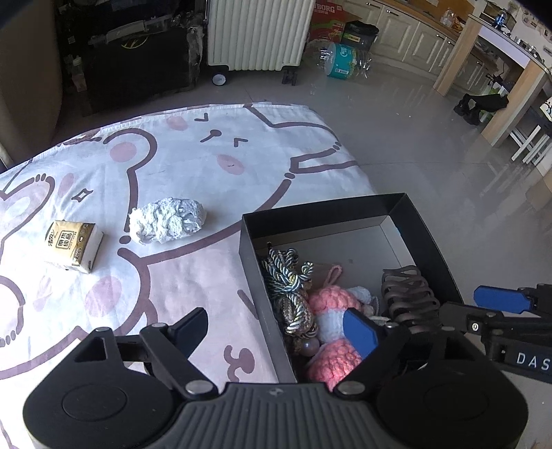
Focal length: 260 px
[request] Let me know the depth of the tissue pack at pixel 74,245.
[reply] 22.0cm
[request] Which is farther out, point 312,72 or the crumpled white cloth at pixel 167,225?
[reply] Point 312,72
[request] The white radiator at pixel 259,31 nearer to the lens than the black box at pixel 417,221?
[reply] No
